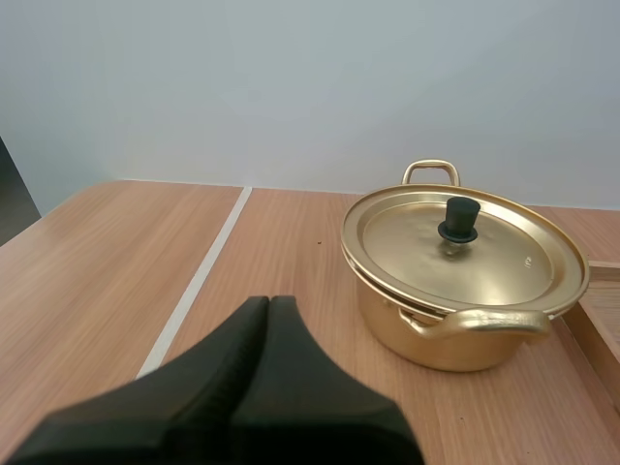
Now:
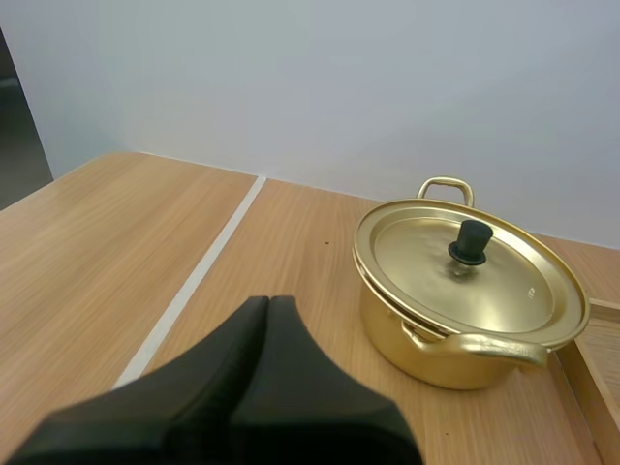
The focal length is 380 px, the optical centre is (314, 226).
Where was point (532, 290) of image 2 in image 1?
[528, 259]
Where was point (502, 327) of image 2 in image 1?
[502, 301]
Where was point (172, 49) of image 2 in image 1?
[140, 72]
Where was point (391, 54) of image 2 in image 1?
[357, 46]
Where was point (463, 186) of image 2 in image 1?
[447, 166]
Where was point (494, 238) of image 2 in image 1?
[483, 213]
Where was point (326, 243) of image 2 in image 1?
[319, 243]
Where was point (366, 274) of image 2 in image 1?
[357, 266]
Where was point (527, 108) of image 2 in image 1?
[501, 81]
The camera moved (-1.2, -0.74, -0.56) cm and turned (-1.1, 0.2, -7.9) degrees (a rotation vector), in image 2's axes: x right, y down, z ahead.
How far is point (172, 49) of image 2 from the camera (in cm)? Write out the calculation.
Same point in image 1: (140, 72)
Lens distortion: small
Without the rotation = (140, 72) rotated by (1.1, -0.2, 7.9) degrees = (160, 40)
Shift in x = 160 - 172 = -12 px
Pixels from centre = 160 - 314 = -154 px
Depth = (focal length · move right - pixels from centre · move ahead) / shift = (380 · (-1.2) - (-154) · (-0.56)) / (-12) = (-456 - 86.24) / (-12) = -542.24 / (-12) = 45.2 cm
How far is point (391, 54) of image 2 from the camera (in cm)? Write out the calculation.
Same point in image 1: (357, 46)
Lens distortion: small
Without the rotation = (357, 46) rotated by (1.1, -0.2, 7.9) degrees = (381, 45)
Shift in x = 381 - 391 = -10 px
Pixels from centre = 381 - 314 = 67 px
Depth = (focal length · move right - pixels from centre · move ahead) / shift = (380 · (-1.2) - 67 · (-0.56)) / (-10) = (-456 - (-37.52)) / (-10) = -418.48 / (-10) = 41.8 cm
